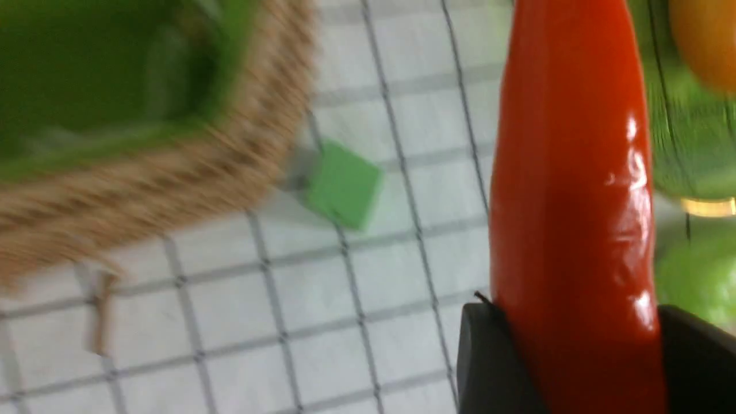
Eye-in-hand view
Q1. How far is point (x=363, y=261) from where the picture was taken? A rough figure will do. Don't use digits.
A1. thirty-one centimetres

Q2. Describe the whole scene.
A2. A shiny red, elongated object is held close to the camera between dark gripper fingers, above a white surface with a dark grid. A small green block sits near the middle, and a woven basket with a green interior is at the upper left. Blurry green and orange items are along the right edge.

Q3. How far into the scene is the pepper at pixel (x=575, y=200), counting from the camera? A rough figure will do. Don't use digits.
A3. eight centimetres

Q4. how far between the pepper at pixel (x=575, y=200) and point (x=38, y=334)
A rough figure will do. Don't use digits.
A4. thirty centimetres

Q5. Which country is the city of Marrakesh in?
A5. Marrakesh is in Morocco.

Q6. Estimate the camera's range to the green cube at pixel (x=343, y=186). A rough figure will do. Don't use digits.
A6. twenty-seven centimetres

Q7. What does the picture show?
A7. A gripper holds a glossy red, elongated object over a white surface with grid lines, with a basket and a green block nearby.

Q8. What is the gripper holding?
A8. A shiny red, elongated object.

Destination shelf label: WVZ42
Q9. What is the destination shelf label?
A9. WVZ42

